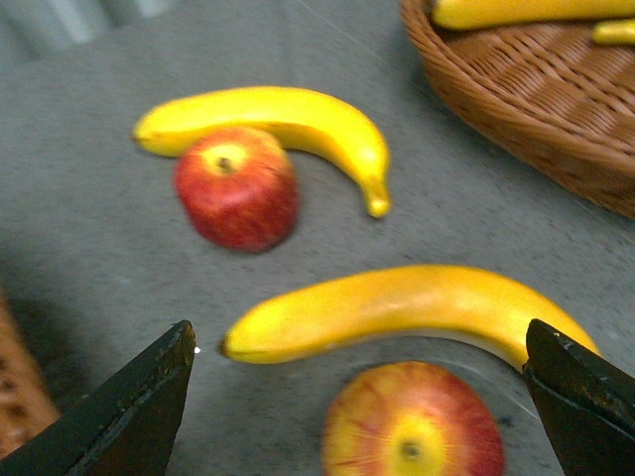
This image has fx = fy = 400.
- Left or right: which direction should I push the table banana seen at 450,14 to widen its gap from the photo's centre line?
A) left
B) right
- B) right
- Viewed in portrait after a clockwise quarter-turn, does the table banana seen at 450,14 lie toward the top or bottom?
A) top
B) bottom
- B) bottom
